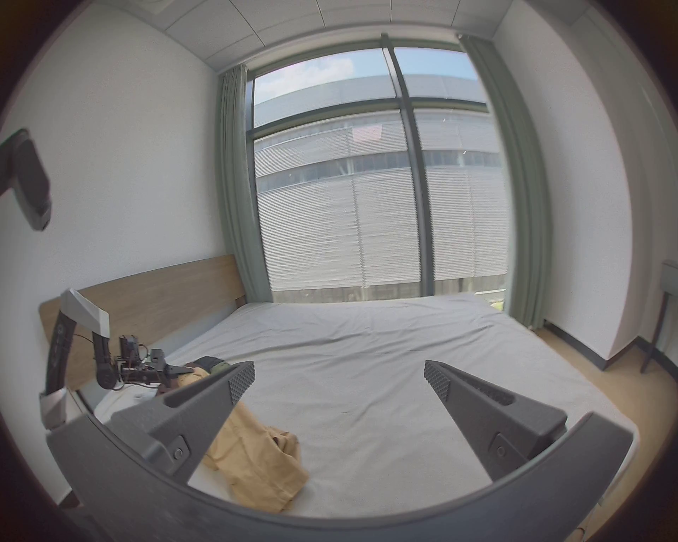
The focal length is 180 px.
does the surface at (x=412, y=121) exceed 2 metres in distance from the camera No
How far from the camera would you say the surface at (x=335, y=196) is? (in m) Depth: 1.434 metres.
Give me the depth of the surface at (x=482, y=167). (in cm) That's 108.6 centimetres.
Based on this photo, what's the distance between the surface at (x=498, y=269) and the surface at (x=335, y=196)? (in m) Around 1.463 metres.
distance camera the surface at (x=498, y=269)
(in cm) It's about 118.7 centimetres away.
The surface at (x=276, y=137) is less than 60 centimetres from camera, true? No
